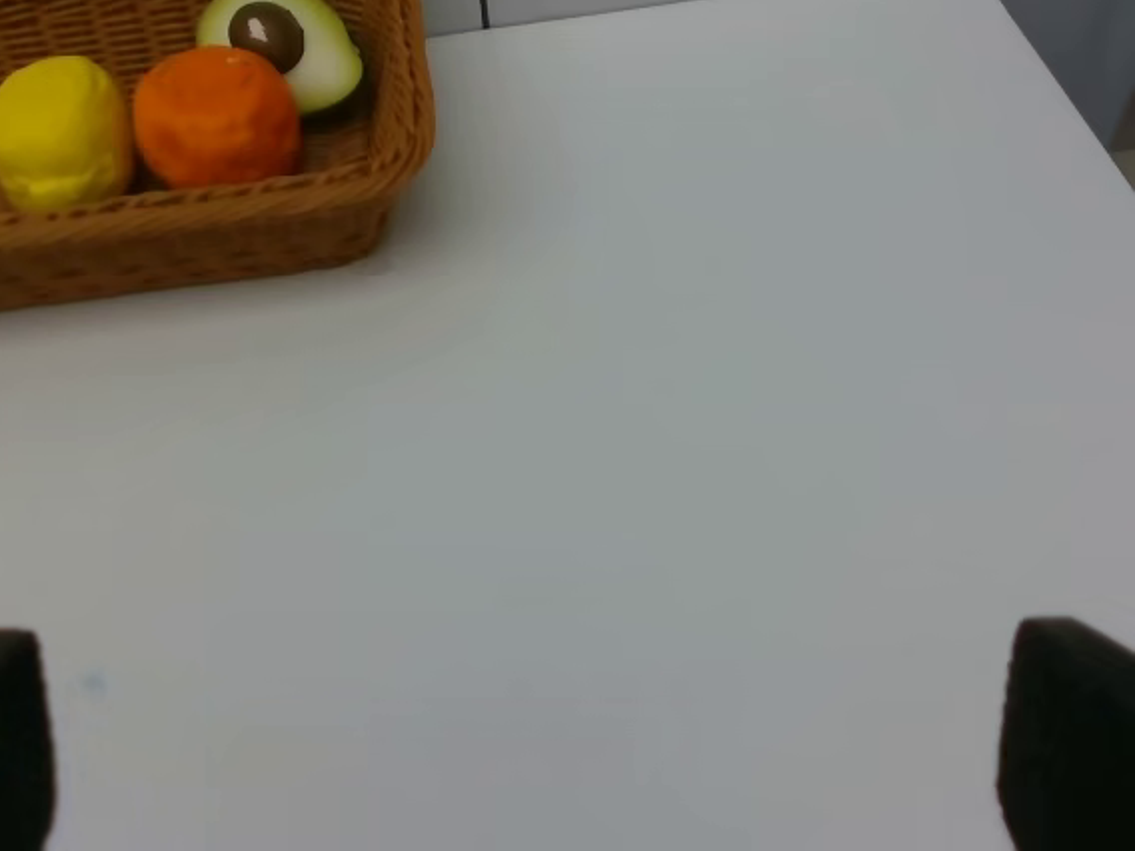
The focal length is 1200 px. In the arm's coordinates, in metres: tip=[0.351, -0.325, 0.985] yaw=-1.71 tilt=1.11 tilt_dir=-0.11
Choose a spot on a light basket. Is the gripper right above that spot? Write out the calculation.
Light basket: at (118, 256)
Where the gripper would land: below the image
Offset right in the image ≈ -0.175 m
Offset up in the image ≈ 0.323 m
Image right, in the arm's axes = (cos(yaw), sin(yaw)) = (cos(-1.71), sin(-1.71)) = (-0.139, -0.990)
Image up, in the arm's axes = (-sin(yaw), cos(yaw)) = (0.990, -0.139)
Move = offset right × image right + offset up × image up = -0.175 × (-0.139, -0.990) + 0.323 × (0.990, -0.139) = (0.344, 0.128) m
Target = tip + move = (0.351, -0.325) + (0.344, 0.128) = (0.695, -0.197) m
Length of the move = √(0.344² + 0.128²) = 0.367 m
Lined up (within 0.02 m)? 0.367 ≥ 0.02, so no
